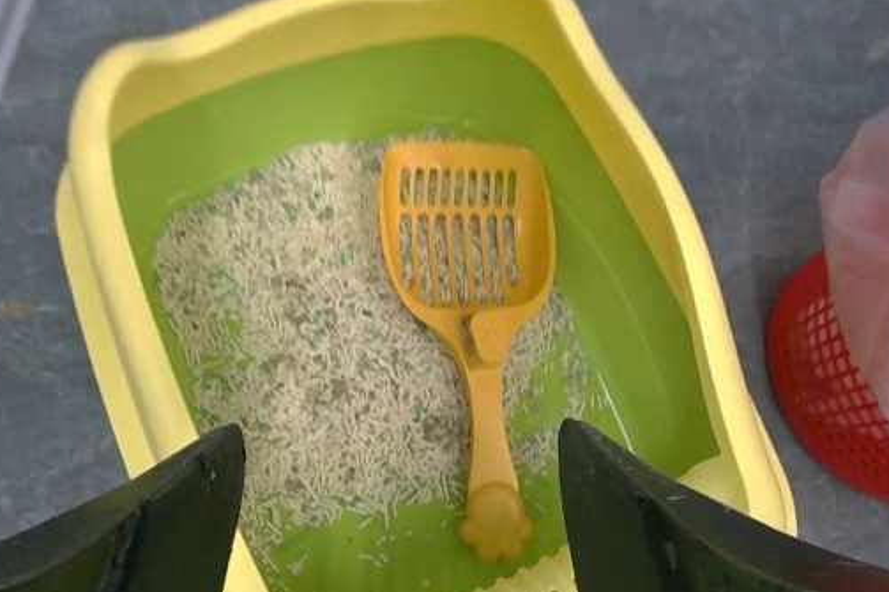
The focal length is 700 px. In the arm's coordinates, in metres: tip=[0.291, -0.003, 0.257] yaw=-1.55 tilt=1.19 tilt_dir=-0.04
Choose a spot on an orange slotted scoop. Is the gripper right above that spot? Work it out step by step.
Orange slotted scoop: pixel (465, 207)
Spot straight below the gripper: (342, 523)
Error right in the image ≈ 0.071 m
Error up in the image ≈ 0.189 m
Image right, in the arm's axes = (cos(yaw), sin(yaw)) = (cos(-1.55), sin(-1.55)) = (0.021, -1.000)
Image up, in the arm's axes = (-sin(yaw), cos(yaw)) = (1.000, 0.021)
Move = error right × image right + error up × image up = 0.071 × (0.021, -1.000) + 0.189 × (1.000, 0.021) = (0.190, -0.067) m
Target = tip + move = (0.291, -0.003) + (0.190, -0.067) = (0.481, -0.070) m
Distance to move = √(0.190² + (-0.067)²) = 0.201 m
Lined up (within 0.02 m)? 0.201 ≥ 0.02, so no
